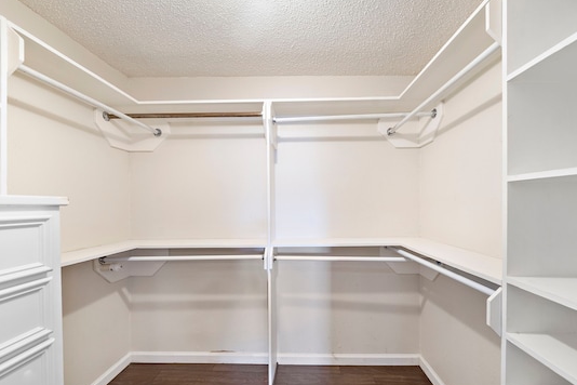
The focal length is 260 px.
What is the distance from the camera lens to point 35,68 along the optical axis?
143 centimetres

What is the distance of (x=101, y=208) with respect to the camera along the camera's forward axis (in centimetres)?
182

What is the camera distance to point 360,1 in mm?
1239

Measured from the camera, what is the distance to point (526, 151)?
0.77m

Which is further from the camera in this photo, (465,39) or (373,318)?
(373,318)

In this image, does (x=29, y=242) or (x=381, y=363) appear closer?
(x=29, y=242)

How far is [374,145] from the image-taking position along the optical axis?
1.95 m

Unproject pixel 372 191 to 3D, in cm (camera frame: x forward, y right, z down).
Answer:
(195, 64, 0)

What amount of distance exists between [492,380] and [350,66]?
1.95 meters

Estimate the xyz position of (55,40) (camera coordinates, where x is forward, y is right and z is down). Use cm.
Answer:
(156, -125, -82)

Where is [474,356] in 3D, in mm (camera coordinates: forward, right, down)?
(1262, 961, 842)

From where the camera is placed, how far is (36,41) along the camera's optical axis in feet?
3.81

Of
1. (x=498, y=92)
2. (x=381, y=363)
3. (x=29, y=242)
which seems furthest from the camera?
(x=381, y=363)

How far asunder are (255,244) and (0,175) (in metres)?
1.13

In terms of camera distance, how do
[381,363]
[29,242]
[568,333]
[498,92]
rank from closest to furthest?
[568,333] < [29,242] < [498,92] < [381,363]

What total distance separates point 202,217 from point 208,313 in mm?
725

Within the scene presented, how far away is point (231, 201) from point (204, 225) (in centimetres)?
27

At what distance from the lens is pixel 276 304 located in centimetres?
186

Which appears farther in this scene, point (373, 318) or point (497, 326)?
point (373, 318)

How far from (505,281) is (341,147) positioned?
53.9 inches

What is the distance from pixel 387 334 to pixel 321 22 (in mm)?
2107

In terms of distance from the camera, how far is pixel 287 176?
2002 mm

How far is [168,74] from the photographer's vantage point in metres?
2.04
